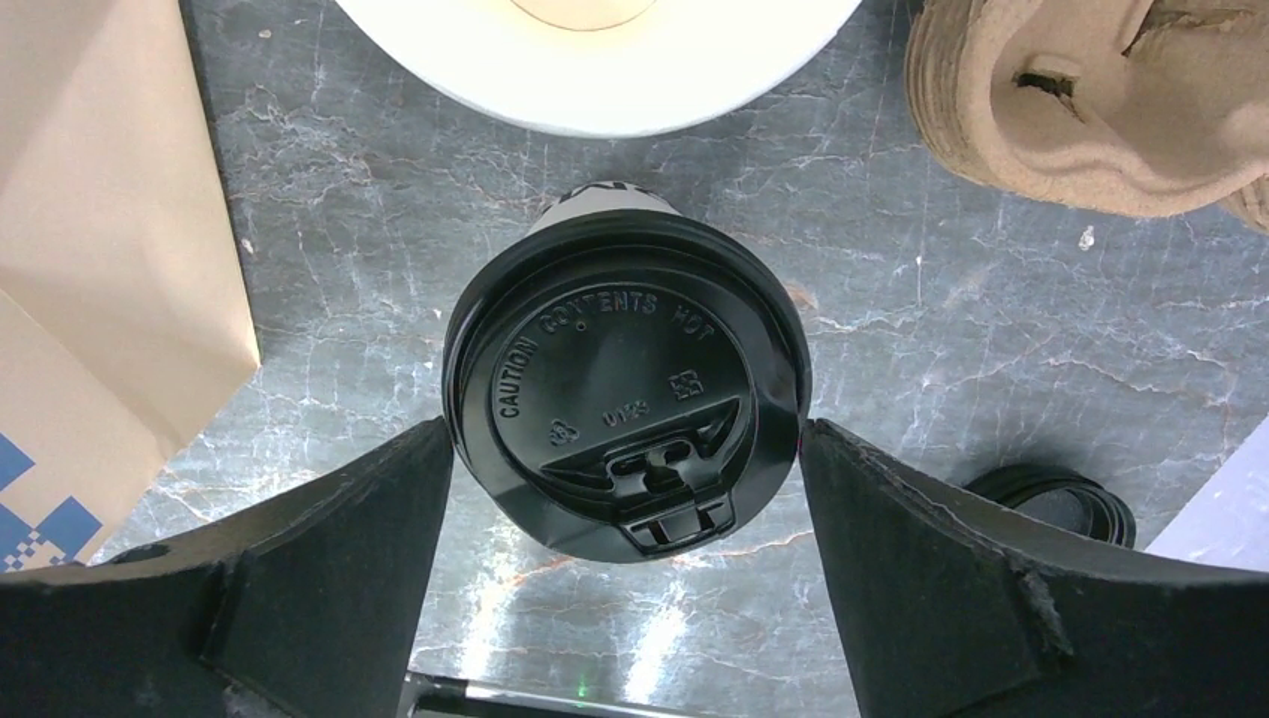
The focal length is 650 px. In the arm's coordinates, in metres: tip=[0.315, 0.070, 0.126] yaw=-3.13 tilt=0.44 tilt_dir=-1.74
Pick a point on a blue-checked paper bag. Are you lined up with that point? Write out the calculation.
Blue-checked paper bag: at (129, 355)
Where the gripper would land: (624, 433)
Error right in the image ≈ -0.149 m
Error up in the image ≈ -0.005 m, ignoring height (the point only appears above the landing spot because of the viewpoint)
Image right, in the arm's axes = (cos(yaw), sin(yaw)) = (cos(-3.13), sin(-3.13)) = (-1.000, -0.012)
Image up, in the arm's axes = (-sin(yaw), cos(yaw)) = (0.012, -1.000)
Move = error right × image right + error up × image up = -0.149 × (-1.000, -0.012) + (-0.005) × (0.012, -1.000) = (0.149, 0.007) m
Target = tip + move = (0.315, 0.070) + (0.149, 0.007) = (0.464, 0.077) m
Length of the move = √(0.149² + 0.007²) = 0.149 m
Lined up (within 0.02 m)? 0.149 ≥ 0.02, so no
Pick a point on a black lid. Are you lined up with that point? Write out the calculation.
Black lid: at (627, 358)
Where the gripper would land: (624, 433)
Error right in the image ≈ 0.001 m
Error up in the image ≈ 0.020 m
Image right, in the arm's axes = (cos(yaw), sin(yaw)) = (cos(-3.13), sin(-3.13)) = (-1.000, -0.012)
Image up, in the arm's axes = (-sin(yaw), cos(yaw)) = (0.012, -1.000)
Move = error right × image right + error up × image up = 0.001 × (-1.000, -0.012) + 0.020 × (0.012, -1.000) = (-0.001, -0.020) m
Target = tip + move = (0.315, 0.070) + (-0.001, -0.020) = (0.314, 0.050) m
Length of the move = √((-0.001)² + (-0.020)²) = 0.02002 m
Lined up (within 0.02 m)? 0.02002 ≥ 0.02, so no
